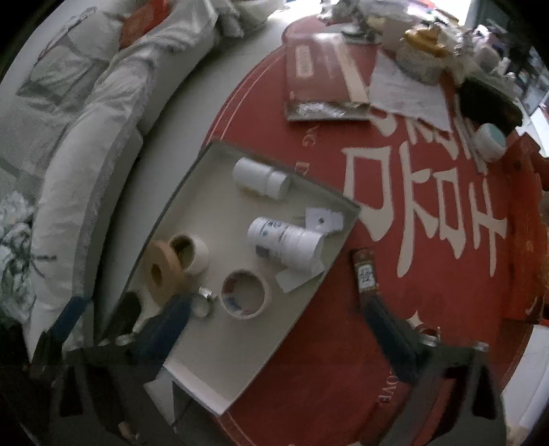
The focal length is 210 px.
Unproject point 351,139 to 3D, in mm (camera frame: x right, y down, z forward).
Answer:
(102, -131, 255)

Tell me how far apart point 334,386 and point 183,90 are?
151.3 cm

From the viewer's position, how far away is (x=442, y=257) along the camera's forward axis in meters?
0.200

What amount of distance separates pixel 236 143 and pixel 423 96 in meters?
0.343

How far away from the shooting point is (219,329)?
0.749 feet

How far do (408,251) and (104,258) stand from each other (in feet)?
4.026

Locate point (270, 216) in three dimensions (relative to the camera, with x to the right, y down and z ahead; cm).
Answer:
(-0.7, -2.1, 24.7)

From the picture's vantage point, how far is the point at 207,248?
0.254 metres

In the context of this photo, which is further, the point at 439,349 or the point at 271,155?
the point at 271,155

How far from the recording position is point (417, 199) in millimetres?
221

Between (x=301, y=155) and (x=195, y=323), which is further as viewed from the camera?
(x=301, y=155)

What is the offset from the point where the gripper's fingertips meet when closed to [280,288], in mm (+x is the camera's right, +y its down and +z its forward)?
(3, 22, 98)

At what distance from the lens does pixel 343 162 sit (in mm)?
250

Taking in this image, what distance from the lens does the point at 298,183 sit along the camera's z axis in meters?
0.234

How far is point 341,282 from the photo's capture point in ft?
0.718

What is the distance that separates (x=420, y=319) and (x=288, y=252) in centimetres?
17.7

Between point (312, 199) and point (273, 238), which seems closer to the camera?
point (273, 238)

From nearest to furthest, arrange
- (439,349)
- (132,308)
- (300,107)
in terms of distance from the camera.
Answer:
(439,349) < (132,308) < (300,107)

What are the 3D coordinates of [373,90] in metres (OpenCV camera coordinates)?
(0.161, -0.240, 0.265)

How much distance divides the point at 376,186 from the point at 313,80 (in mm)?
199

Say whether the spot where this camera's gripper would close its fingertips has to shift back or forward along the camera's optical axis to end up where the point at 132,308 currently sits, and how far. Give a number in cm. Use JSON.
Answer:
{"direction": "back", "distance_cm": 2.2}

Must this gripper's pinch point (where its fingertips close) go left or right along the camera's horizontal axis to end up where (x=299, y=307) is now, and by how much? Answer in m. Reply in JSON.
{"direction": "right", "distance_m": 0.024}

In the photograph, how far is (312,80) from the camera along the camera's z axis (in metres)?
0.266

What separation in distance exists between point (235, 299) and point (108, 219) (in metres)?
0.820

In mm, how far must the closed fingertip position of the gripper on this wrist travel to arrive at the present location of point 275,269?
103

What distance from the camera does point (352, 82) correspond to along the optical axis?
253 mm

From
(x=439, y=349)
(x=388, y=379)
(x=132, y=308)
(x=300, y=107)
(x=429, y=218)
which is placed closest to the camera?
(x=439, y=349)
